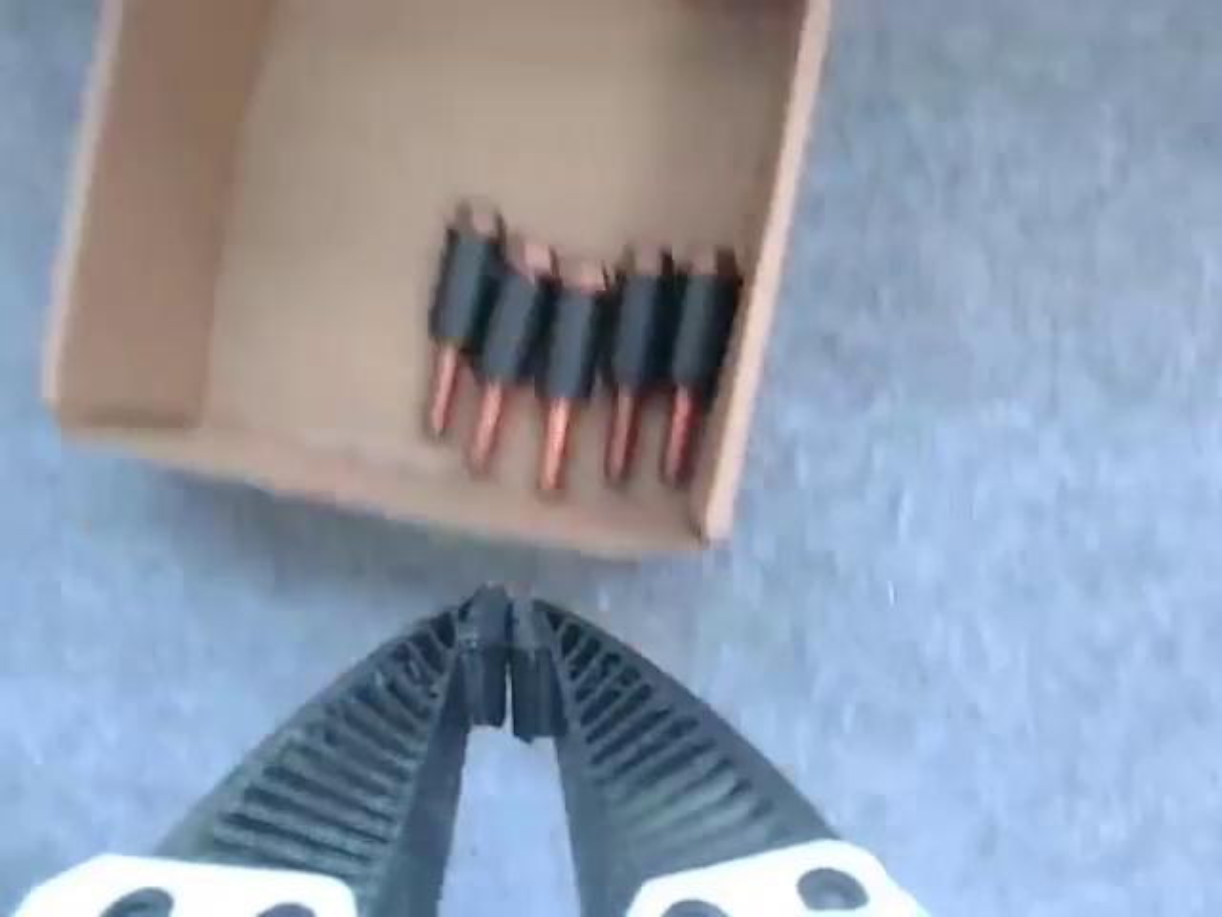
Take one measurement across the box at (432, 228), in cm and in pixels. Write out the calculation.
Physical span ≈ 18.6 cm
Edge pixels: (75, 165), (778, 290)
Span in the image = sqrt((778 - 75)^2 + (290 - 165)^2) = 714 px
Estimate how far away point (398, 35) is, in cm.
29.3
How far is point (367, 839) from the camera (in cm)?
8.2
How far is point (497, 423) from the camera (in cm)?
28.2
